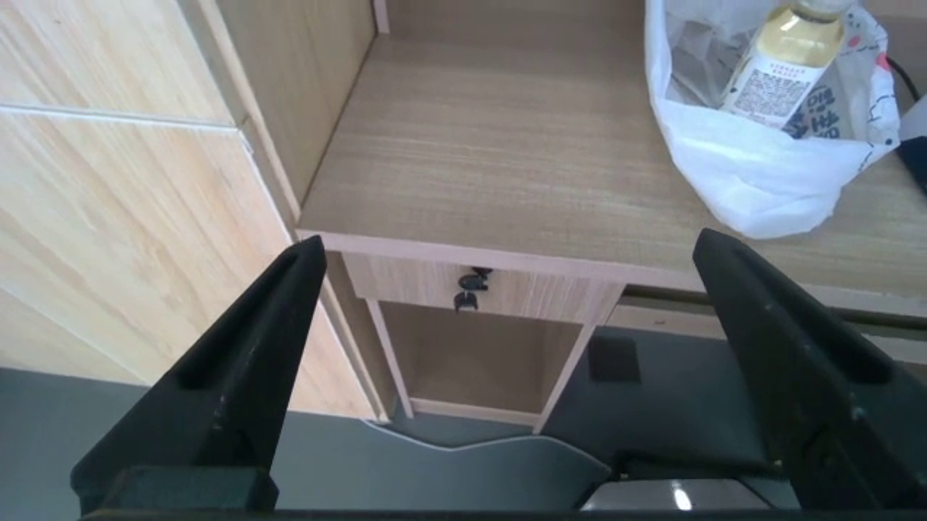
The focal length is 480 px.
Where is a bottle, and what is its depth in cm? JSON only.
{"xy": [797, 44], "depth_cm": 36.7}
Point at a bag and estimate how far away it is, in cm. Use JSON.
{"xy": [768, 174], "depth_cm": 39.2}
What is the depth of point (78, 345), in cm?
77.3
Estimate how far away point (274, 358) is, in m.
0.098
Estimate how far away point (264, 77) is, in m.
0.341
